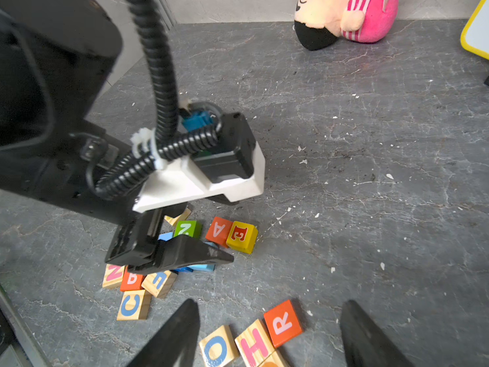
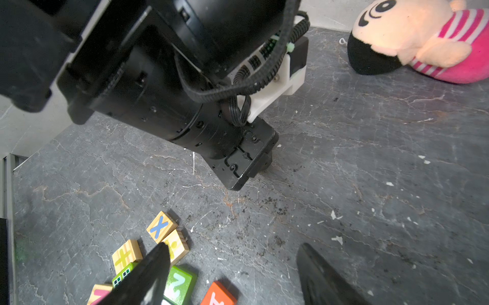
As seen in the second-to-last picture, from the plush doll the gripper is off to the left.
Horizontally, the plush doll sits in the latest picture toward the right.
